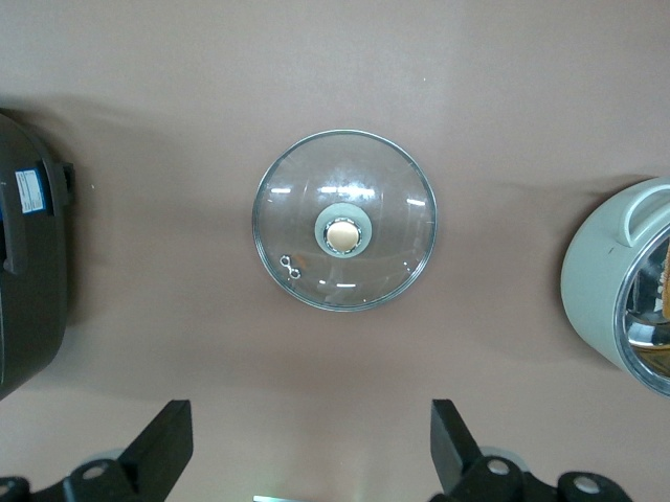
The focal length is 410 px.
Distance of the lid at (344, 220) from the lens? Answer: Somewhere near 48.1cm.
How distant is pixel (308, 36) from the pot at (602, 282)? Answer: Approximately 43.7cm.
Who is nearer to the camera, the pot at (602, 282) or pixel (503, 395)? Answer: Going with the pot at (602, 282).
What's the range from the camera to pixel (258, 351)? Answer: Close to 58.4cm.
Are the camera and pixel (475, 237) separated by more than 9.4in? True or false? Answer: true
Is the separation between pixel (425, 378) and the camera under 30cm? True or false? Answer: false
